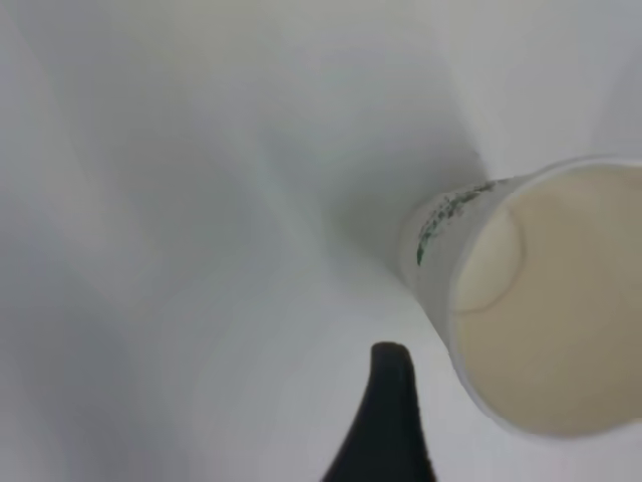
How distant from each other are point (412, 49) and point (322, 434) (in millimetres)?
196

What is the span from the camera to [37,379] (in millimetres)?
291

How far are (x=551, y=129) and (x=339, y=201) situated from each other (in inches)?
4.38

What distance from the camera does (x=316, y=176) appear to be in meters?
0.293

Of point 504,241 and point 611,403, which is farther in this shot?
point 504,241

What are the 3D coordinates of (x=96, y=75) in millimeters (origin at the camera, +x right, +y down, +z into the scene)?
(-100, -75, 270)

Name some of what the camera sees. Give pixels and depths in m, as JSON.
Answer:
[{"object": "cup", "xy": [532, 322], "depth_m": 0.246}]

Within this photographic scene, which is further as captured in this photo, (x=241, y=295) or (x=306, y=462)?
(x=306, y=462)

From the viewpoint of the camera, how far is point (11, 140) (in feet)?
0.885

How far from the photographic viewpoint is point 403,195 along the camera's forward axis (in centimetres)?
30.1

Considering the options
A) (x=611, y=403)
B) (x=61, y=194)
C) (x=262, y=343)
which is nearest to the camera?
(x=611, y=403)

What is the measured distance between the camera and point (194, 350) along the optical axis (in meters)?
0.300

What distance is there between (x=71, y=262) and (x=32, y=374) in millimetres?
57

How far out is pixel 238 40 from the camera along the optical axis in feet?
0.905

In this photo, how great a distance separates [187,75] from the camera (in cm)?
27.5

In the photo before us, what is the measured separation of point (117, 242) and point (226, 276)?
5.2 cm

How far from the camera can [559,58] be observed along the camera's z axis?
30.0 centimetres

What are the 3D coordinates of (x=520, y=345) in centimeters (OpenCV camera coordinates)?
(7.4, 3.7, 23.7)
